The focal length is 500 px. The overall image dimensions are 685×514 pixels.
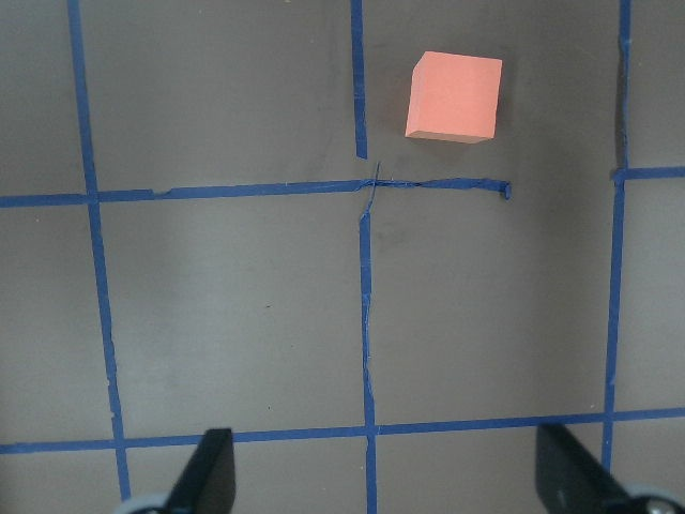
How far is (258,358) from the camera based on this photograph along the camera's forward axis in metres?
0.472

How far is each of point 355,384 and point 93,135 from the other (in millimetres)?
329

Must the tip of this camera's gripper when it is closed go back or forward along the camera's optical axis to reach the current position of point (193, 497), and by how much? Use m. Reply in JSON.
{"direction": "back", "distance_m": 0.050}

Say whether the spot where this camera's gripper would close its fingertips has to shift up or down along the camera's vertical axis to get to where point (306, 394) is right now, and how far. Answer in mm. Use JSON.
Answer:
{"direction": "down", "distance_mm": 73}

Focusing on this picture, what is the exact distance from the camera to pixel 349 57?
0.432 metres

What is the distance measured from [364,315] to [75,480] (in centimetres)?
32.8

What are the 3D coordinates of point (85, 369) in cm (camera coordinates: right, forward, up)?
(-24.5, 46.9, -10.5)

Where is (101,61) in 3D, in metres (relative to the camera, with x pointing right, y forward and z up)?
(-0.209, 0.426, 0.170)

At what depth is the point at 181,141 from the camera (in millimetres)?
439

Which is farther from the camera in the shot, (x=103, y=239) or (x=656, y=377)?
(x=656, y=377)

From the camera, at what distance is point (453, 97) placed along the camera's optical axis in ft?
1.252

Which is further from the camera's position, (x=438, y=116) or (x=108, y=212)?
(x=108, y=212)

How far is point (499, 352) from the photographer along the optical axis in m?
0.478

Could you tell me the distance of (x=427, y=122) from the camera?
0.384m

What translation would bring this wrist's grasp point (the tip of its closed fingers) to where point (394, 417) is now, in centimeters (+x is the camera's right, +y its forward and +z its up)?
(3.7, 32.5, -9.7)

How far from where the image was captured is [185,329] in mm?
466

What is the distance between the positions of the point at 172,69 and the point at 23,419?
359mm

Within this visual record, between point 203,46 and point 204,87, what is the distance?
3.4 cm

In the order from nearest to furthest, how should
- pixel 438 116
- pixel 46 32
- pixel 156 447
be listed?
1. pixel 438 116
2. pixel 46 32
3. pixel 156 447

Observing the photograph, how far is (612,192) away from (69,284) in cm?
50.7

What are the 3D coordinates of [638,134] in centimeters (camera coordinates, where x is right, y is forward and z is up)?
(26.7, 44.9, 11.3)

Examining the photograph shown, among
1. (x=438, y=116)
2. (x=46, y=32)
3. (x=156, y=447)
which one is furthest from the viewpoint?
(x=156, y=447)

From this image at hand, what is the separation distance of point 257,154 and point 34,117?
0.195 m

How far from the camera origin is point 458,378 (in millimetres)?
481

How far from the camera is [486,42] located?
434 millimetres

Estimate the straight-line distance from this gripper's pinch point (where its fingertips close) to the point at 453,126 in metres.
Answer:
0.285

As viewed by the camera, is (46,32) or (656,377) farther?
(656,377)
